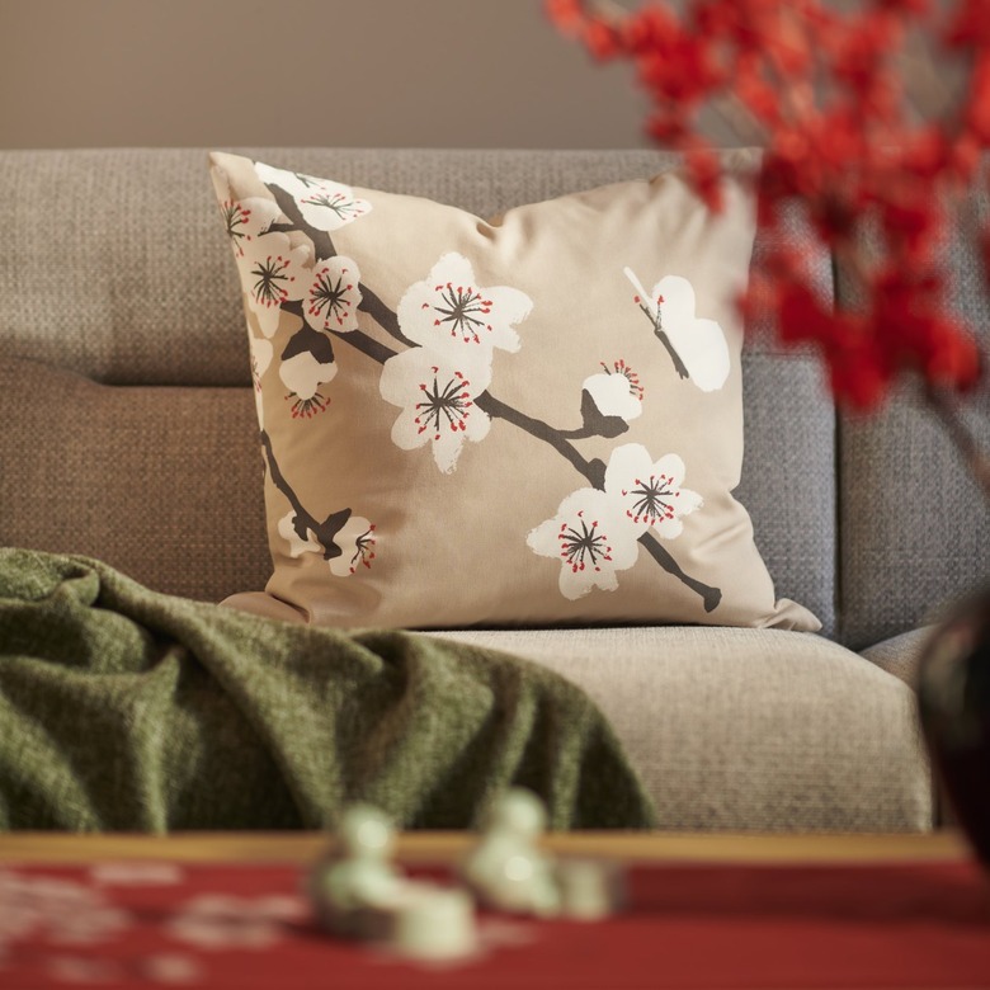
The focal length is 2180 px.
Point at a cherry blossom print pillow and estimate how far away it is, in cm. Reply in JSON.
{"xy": [500, 406], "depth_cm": 185.0}
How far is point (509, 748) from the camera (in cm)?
152.2
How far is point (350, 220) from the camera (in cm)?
189.2
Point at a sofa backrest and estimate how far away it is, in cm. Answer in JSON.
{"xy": [183, 369], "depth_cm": 209.4}
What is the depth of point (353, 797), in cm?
152.5
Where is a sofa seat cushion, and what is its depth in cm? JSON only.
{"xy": [748, 725], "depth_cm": 158.9}
